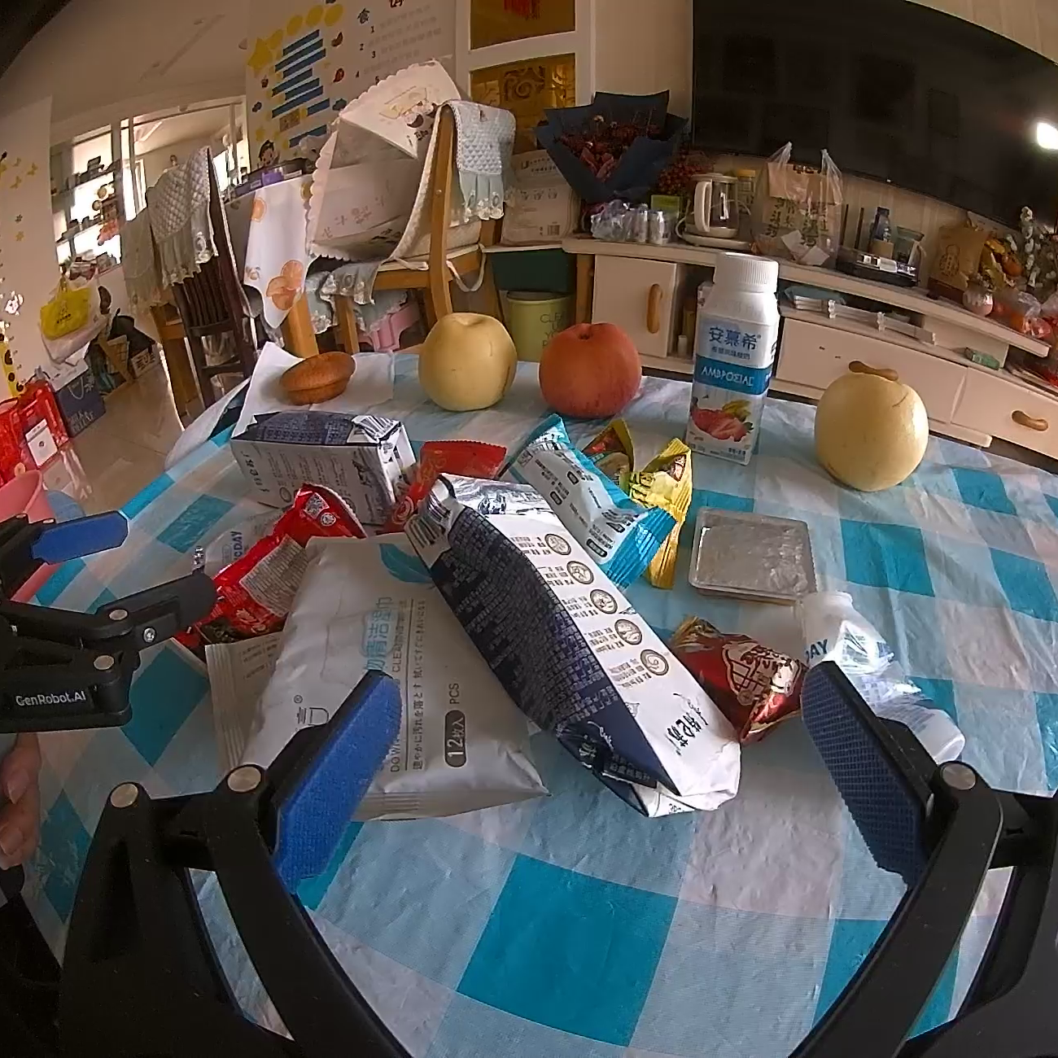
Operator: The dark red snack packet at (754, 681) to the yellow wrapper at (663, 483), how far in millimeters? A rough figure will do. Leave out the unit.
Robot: 112
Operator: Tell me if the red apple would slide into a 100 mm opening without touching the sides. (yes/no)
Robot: yes
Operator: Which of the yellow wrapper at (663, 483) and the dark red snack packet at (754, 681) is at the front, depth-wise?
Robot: dark red snack packet
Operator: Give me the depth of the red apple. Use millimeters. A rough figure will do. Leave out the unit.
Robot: 340
